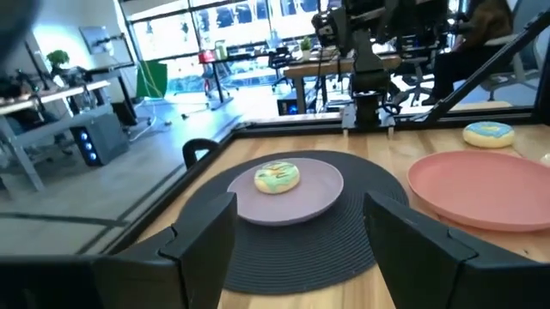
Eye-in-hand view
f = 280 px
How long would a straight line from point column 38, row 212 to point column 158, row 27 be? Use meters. 3.30
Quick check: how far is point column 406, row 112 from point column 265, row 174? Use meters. 0.46
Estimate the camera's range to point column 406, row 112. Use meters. 0.73
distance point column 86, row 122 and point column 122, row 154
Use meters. 0.59
